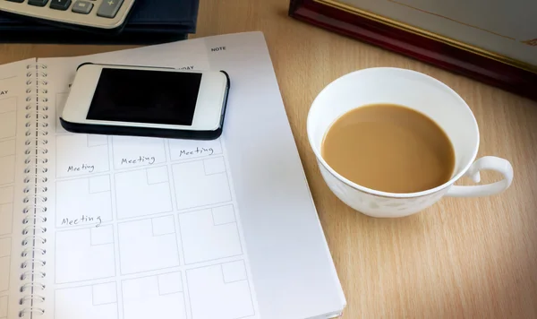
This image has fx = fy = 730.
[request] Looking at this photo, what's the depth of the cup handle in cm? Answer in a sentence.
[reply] The depth of the cup handle is 43.6 cm.
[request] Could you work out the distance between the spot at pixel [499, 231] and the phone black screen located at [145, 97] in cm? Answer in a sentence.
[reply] The estimated distance from the phone black screen located at [145, 97] to the spot at pixel [499, 231] is 25.4 cm.
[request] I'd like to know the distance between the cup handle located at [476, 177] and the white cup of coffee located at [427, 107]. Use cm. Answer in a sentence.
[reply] A string stretched from the cup handle located at [476, 177] to the white cup of coffee located at [427, 107] would measure 6.2 cm.
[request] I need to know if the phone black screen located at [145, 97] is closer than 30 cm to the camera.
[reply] No
